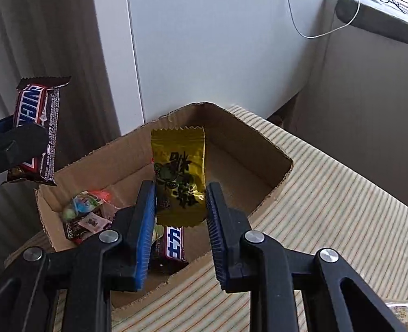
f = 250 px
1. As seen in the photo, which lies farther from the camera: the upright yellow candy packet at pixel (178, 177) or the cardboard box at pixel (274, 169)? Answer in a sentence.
The cardboard box is deeper.
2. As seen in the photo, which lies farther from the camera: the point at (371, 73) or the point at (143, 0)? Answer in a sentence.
The point at (371, 73) is deeper.
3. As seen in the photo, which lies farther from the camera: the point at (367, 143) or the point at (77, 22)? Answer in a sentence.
The point at (367, 143) is deeper.
